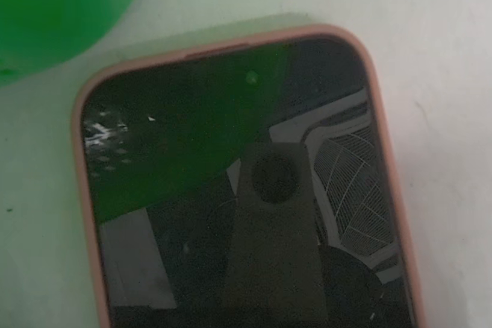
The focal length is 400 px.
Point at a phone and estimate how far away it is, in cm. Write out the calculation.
Position in the image: (251, 249)
Edge pixels: (96, 290), (409, 242)
Apparent span = √((409 − 96)² + (290 − 242)²) = 317 px
True span ≈ 7.6 cm
Distance from the camera = focal length × true span ÷ apparent span = 400 × 7.6 ÷ 317 = 9.6 cm
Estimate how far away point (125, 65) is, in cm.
10.1
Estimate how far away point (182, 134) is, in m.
0.100
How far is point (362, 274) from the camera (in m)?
0.097
